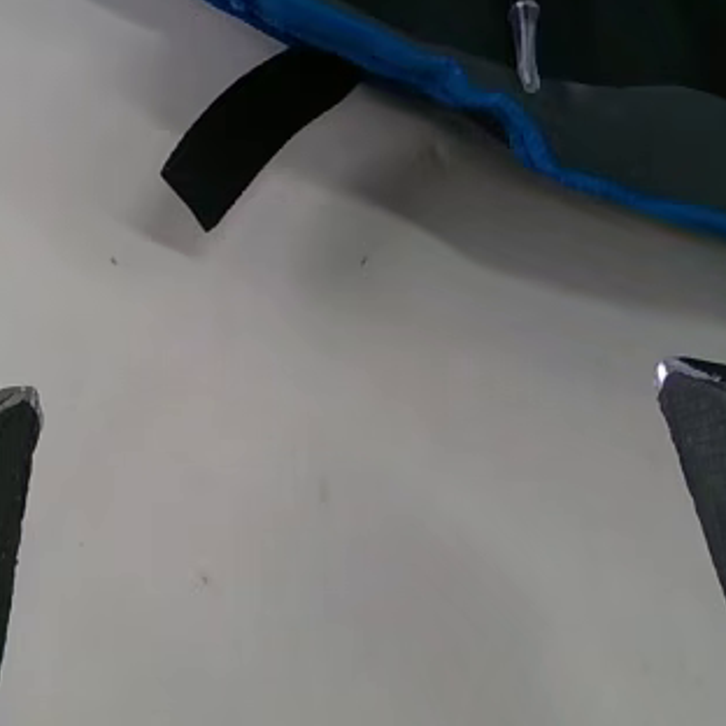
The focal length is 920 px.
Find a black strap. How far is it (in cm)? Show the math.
Position in the image: (292, 89)
Endpoints: (225, 91), (281, 147)
Size in the image = √((281 - 225)² + (147 - 91)²) = 79 px
True size ≈ 1.6 cm
Distance from the camera = focal length × true size / size in the image = 920 × 1.6 / 79 = 18.6 cm
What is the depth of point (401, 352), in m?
0.154
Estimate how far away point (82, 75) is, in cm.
17.5
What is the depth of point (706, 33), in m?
0.217
